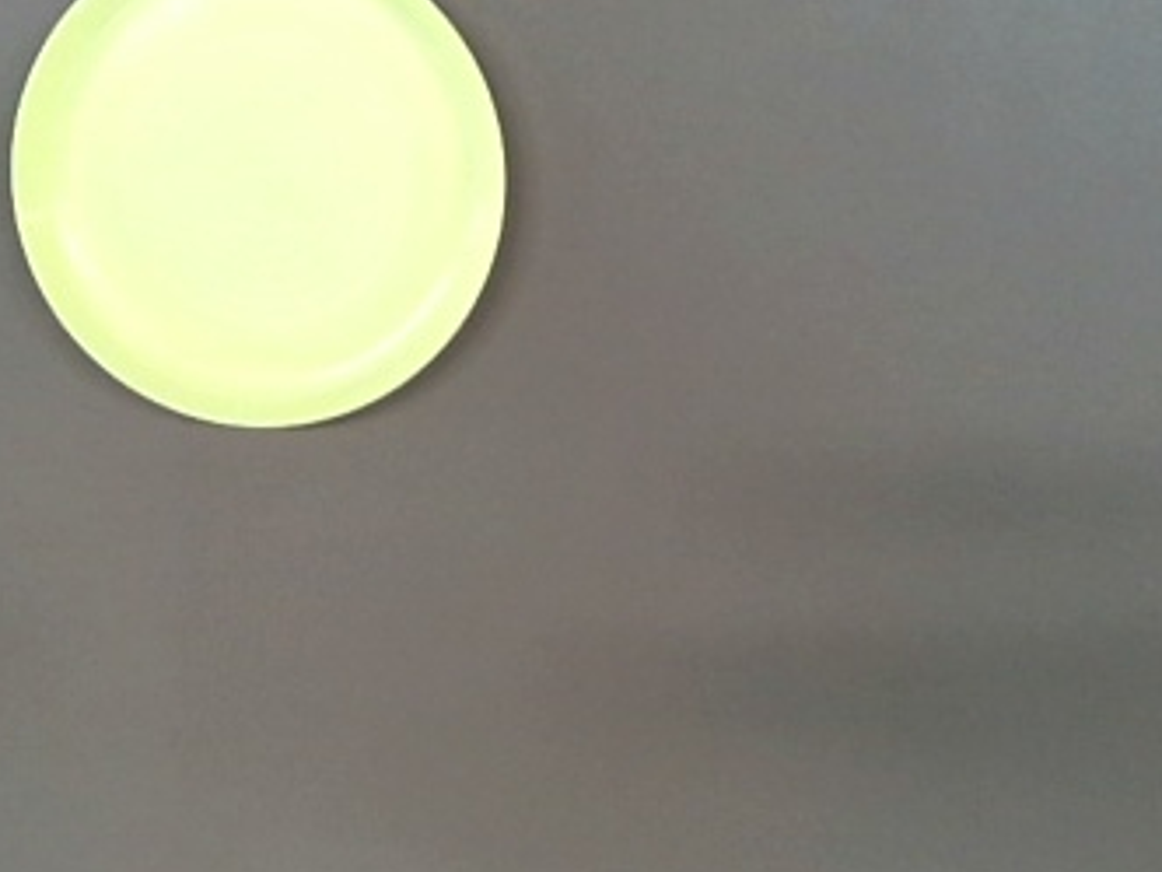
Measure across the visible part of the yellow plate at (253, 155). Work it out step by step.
Physical size: about 18.1 cm
Opposite edges: (15, 176), (502, 176)
Size in the image = 502 - 15 = 487 px
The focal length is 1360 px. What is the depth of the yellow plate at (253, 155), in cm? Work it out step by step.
Distance = focal length * physical size / size in the image = 1360 * 18.1 / 487 = 50.5 cm
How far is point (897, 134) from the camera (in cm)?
50.7
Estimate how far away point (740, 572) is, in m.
0.549
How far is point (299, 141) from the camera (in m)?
0.508
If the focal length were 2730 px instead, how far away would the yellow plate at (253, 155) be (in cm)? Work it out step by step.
Distance = focal length * physical size / size in the image = 2730 * 18.1 / 487 = 101.5 cm
